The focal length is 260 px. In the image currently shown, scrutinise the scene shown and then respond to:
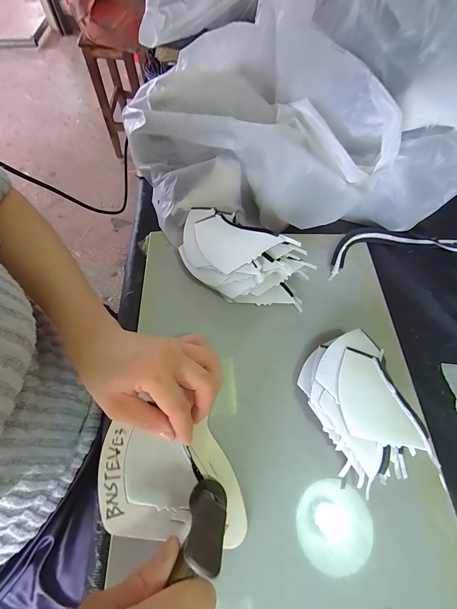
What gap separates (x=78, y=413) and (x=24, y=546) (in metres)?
0.143

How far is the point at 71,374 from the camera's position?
284mm

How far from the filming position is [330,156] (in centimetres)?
28.1

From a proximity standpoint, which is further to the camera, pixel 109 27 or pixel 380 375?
pixel 109 27

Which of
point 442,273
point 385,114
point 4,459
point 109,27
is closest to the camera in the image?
point 4,459

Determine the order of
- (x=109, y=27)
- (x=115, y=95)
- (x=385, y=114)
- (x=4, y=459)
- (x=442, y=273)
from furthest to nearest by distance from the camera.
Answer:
(x=115, y=95), (x=109, y=27), (x=442, y=273), (x=385, y=114), (x=4, y=459)

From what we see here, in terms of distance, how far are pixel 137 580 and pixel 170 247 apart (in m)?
0.298

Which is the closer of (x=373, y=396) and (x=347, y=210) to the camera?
(x=373, y=396)

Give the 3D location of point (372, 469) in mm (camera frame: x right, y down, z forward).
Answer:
(118, 136, 216)

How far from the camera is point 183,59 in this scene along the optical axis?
1.045 feet

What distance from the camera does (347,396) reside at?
0.233 metres

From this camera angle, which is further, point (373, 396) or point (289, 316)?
point (289, 316)

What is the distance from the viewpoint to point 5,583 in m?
0.272

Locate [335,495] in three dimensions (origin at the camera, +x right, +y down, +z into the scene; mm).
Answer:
(95, 169, 232)

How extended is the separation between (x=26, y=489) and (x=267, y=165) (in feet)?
1.313

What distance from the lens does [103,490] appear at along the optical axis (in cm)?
21.7

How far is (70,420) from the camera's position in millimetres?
273

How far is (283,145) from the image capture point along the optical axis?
0.269 meters

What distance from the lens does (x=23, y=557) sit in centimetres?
27.7

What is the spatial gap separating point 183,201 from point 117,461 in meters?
0.274

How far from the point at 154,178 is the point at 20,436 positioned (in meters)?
0.303

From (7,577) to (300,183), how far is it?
526 millimetres

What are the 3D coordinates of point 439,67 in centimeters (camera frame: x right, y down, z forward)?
(19.9, -22.4, 24.7)
